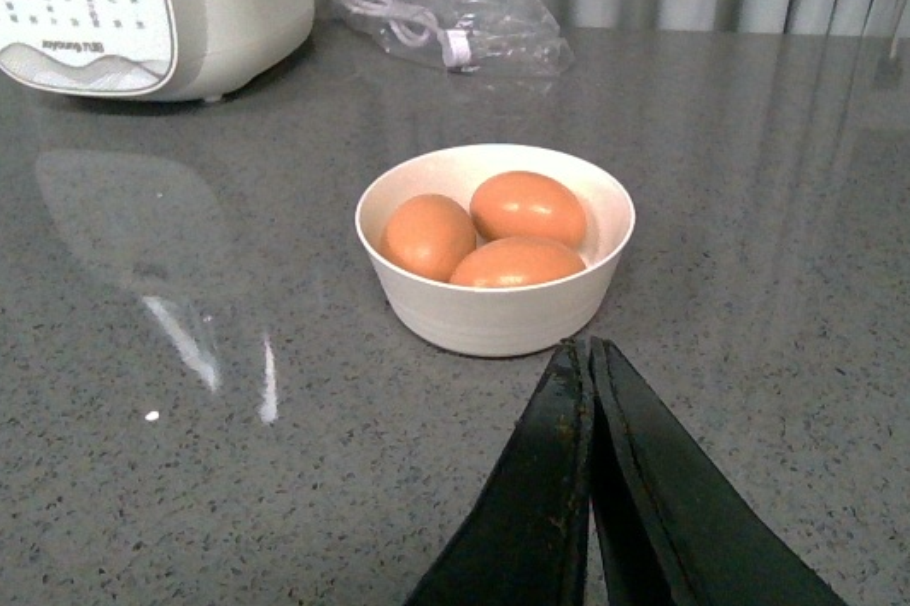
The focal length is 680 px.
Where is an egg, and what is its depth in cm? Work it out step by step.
Position in the image: (507, 262)
Edge pixels: (456, 269), (575, 254)
Size in pixels = sqrt((575 - 456)^2 + (269 - 254)^2) = 120 px
Actual size ≈ 4.8 cm
Distance from the camera = focal length * actual size / size in pixels = 680 * 4.8 / 120 = 27.2 cm
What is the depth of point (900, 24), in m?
0.710
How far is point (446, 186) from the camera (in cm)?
33.5
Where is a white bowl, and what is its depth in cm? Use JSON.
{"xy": [463, 318], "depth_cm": 25.6}
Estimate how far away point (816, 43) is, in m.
0.657
